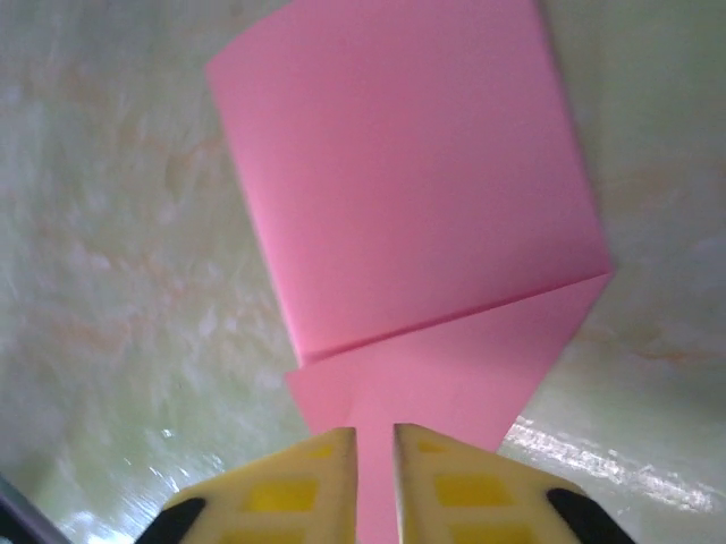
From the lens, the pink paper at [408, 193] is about 13.6 cm away.
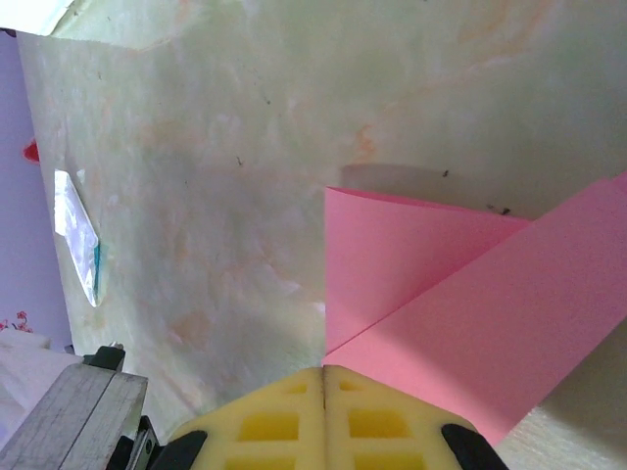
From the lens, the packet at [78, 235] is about 38.1 cm away.
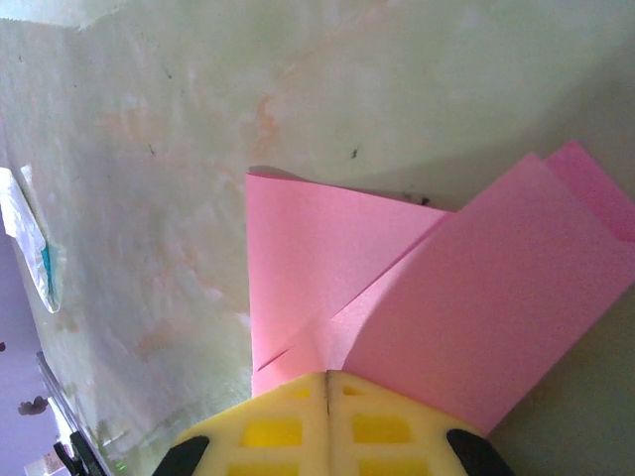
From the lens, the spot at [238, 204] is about 10.6 cm away.
